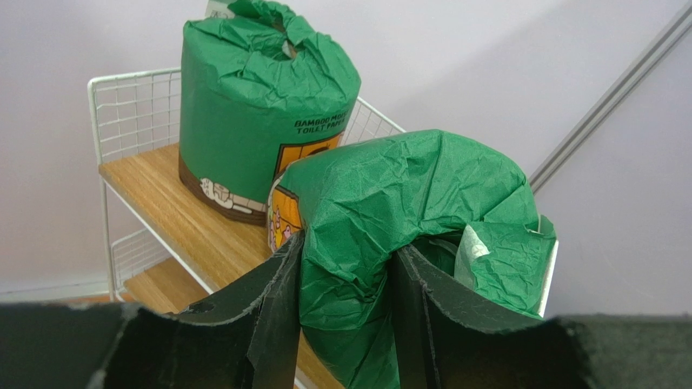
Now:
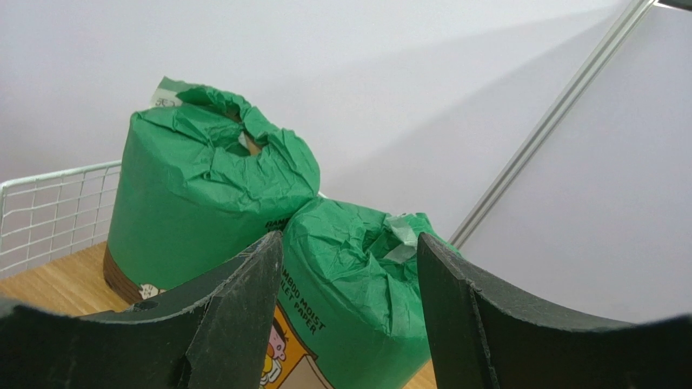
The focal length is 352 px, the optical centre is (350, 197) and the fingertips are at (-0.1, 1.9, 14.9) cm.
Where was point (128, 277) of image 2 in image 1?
[192, 173]
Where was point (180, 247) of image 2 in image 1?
[224, 142]
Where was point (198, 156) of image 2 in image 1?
[235, 58]
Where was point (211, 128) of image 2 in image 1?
[254, 36]
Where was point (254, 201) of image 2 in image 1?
[281, 99]
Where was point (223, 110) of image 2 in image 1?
[270, 21]
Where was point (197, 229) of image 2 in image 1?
[234, 124]
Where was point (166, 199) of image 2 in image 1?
[207, 96]
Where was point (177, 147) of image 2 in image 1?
[219, 50]
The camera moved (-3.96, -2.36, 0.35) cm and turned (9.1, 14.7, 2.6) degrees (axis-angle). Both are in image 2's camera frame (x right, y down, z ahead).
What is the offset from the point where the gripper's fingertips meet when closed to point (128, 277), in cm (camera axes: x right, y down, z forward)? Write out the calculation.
Match in image 1: (192, 173)
Lens distortion: small
Corrected for the turn = (192, 173) rotated by (-9.1, -14.7, -2.6) degrees = (65, 241)
Parallax in x = 65 - 128 = -63 px
Pixels from centre = 65 - 350 = -285 px
Depth = (focal length * move right - pixels from centre * move ahead) / parallax = (352 * (-3.96) - (-285) * 0.35) / (-63) = (-1393.92 - (-99.75)) / (-63) = -1294.17 / (-63) = 20.5 cm
Right of the camera ~ -13.1 cm
Down from the camera ~ 4.7 cm
From the fingertips = (right, down, depth) - fingertips = (-13.1, 4.7, 20.5) - (-0.1, 1.9, 14.9) = (-13.0, 2.8, 5.6) cm
Between the fingers? no
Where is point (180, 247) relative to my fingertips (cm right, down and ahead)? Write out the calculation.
Match in image 1: (224, 142)
Lens distortion: small
Corrected for the turn = (224, 142) rotated by (-9.1, -14.7, -2.6) degrees = (110, 204)
Parallax in x = 110 - 180 = -70 px
Pixels from centre = 110 - 350 = -240 px
Depth = (focal length * move right - pixels from centre * move ahead) / parallax = (352 * (-3.96) - (-240) * 0.35) / (-70) = (-1393.92 - (-84)) / (-70) = -1309.92 / (-70) = 18.7 cm
Right of the camera = (x - centre x) * depth / focal length = (180 - 350) * 18.7 / 352 = -9.0 cm
Down from the camera = (y - centre y) * depth / focal length = (247 - 197) * 18.7 / 352 = 2.7 cm
From the fingertips = (right, down, depth) - fingertips = (-9.0, 2.7, 18.7) - (-0.1, 1.9, 14.9) = (-8.9, 0.8, 3.8) cm
Between the fingers? no
